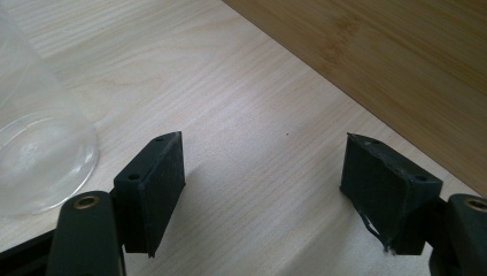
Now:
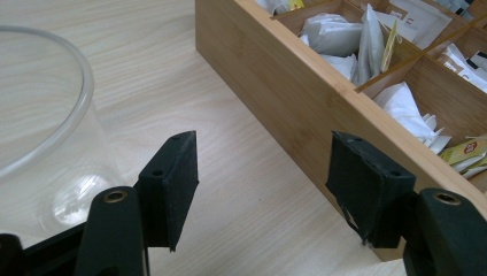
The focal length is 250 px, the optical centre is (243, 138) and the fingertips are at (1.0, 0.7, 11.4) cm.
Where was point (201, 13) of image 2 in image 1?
out of view
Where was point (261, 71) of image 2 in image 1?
out of view
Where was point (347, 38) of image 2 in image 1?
out of view
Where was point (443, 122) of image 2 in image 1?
out of view
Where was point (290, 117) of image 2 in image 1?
[318, 7]
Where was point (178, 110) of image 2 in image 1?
[165, 40]
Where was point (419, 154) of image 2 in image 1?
out of view
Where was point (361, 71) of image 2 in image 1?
out of view
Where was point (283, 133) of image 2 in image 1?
[309, 41]
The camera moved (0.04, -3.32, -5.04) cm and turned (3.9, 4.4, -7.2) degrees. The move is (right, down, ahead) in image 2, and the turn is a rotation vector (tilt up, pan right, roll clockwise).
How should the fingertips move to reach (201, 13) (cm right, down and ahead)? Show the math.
Match in image 1: out of view, so can't triangulate
Depth ≈ 20.6 cm
Right of the camera = (x - centre x) · depth / focal length = (201 - 243) · 20.6 / 250 = -3.5 cm
Down from the camera = (y - centre y) · depth / focal length = (13 - 138) · 20.6 / 250 = -10.3 cm
From the fingertips = (right, down, depth) - fingertips = (-3.5, -10.3, 20.6) - (1.0, 0.7, 11.4) = (-4.5, -11.0, 9.2) cm
Would the fingertips close on that exact spot? no
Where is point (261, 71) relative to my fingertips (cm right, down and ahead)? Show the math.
Match in image 1: out of view, so can't triangulate
Depth ≈ 17.3 cm
Right of the camera = (x - centre x) · depth / focal length = (261 - 243) · 17.3 / 250 = 1.2 cm
Down from the camera = (y - centre y) · depth / focal length = (71 - 138) · 17.3 / 250 = -4.6 cm
From the fingertips = (right, down, depth) - fingertips = (1.2, -4.6, 17.3) - (1.0, 0.7, 11.4) = (0.2, -5.3, 5.9) cm
Would the fingertips close on that exact spot? no
